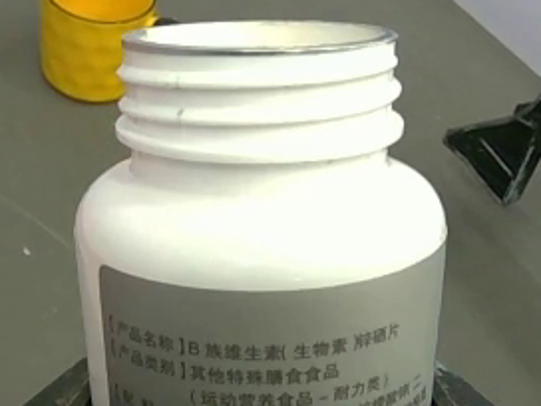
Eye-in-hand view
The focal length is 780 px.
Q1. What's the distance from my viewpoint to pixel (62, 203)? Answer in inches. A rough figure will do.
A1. 23 inches

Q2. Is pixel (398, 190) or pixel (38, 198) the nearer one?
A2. pixel (398, 190)

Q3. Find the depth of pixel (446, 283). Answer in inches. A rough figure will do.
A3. 24 inches

